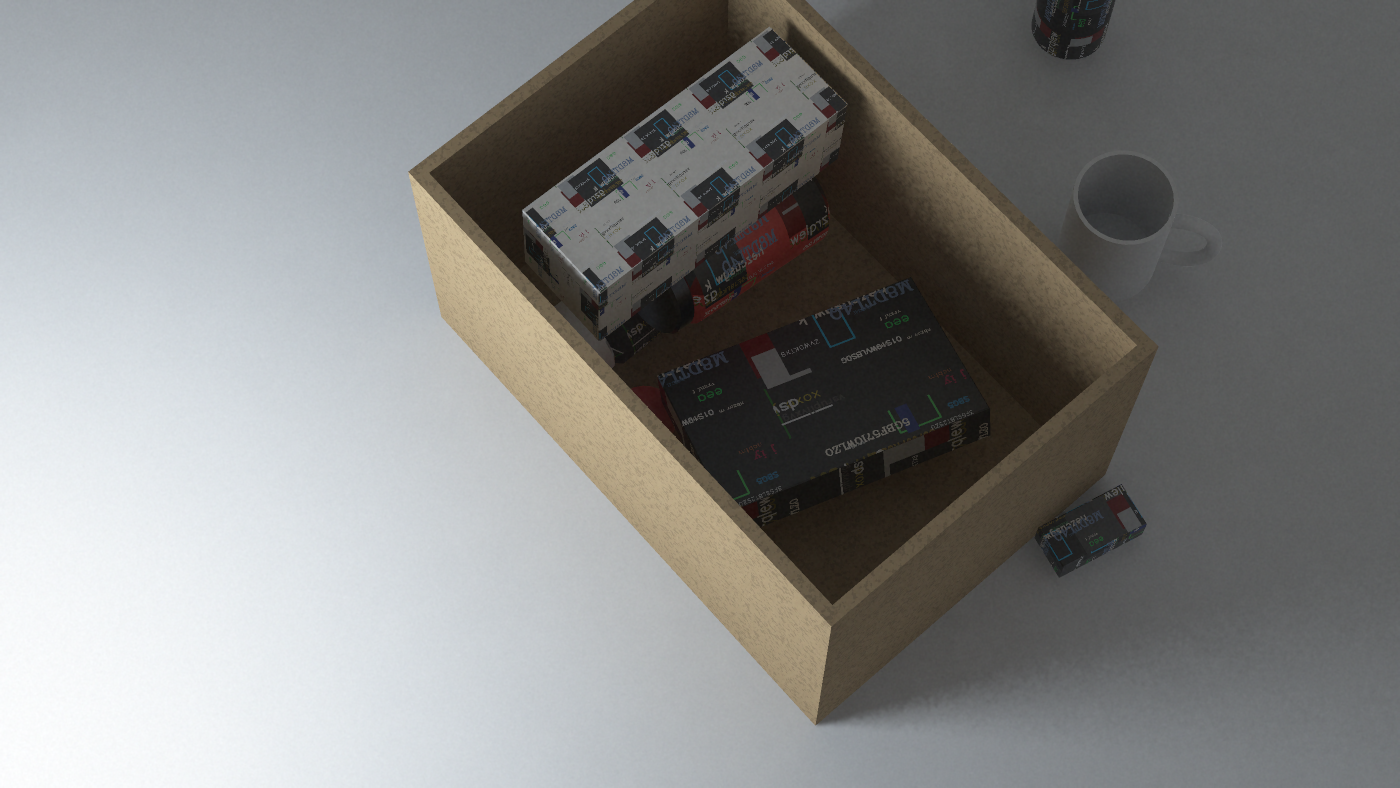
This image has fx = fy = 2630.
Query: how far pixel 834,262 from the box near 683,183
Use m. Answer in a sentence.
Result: From pixel 834,262 to the box near 683,183 it is 0.23 m.
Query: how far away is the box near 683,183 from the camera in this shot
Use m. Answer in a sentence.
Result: The box near 683,183 sits 1.60 m from the camera.
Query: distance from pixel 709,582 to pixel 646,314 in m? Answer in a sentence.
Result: The segment joining pixel 709,582 and pixel 646,314 has a length of 0.18 m.
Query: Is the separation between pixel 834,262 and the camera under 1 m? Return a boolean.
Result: false
